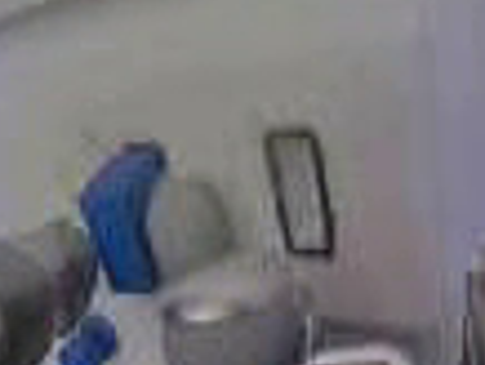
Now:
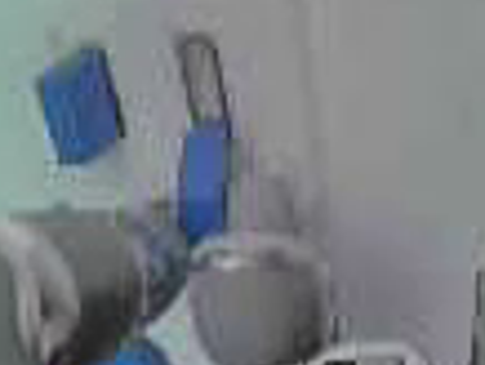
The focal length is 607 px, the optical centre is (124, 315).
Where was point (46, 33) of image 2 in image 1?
[81, 128]
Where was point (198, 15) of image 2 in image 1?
[290, 102]
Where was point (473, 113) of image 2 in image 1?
out of view
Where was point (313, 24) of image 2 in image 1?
[445, 109]
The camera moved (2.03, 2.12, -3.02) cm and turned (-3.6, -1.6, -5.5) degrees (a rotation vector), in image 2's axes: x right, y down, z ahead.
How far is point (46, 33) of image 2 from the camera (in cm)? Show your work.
Same point in image 1: (81, 128)
Lens distortion: too large to triangulate
Depth by eye ≈ 17.5 cm
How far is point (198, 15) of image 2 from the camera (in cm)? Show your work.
Same point in image 1: (290, 102)
Lens distortion: too large to triangulate
Depth by eye ≈ 13.4 cm
